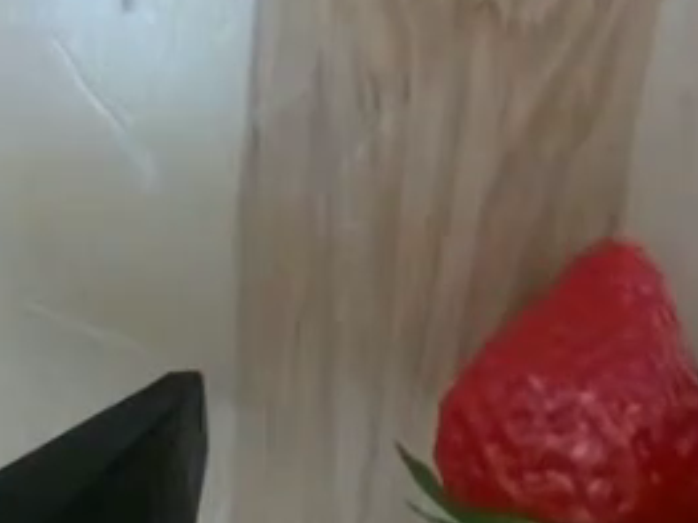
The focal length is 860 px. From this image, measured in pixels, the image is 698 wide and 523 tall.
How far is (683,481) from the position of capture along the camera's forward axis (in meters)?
0.088

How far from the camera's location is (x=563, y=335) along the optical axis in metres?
0.093

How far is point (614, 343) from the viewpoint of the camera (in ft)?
0.301

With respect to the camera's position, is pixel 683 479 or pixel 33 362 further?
pixel 33 362

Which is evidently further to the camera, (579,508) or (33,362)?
(33,362)

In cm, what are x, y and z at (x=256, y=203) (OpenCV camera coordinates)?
(-1.1, -0.7, 10.4)

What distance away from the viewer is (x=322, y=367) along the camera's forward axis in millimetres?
110

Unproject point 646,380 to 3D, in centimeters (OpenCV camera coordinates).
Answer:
(3.1, 1.2, 8.9)

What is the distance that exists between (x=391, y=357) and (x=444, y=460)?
0.060ft

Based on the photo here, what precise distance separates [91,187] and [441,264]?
4.3 cm

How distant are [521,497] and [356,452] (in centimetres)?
3.0

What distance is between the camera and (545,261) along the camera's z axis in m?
0.105

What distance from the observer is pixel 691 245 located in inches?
4.08

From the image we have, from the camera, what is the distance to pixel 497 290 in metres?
0.107

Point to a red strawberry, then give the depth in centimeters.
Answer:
[577,407], 8.8 centimeters

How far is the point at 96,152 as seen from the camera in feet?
0.339
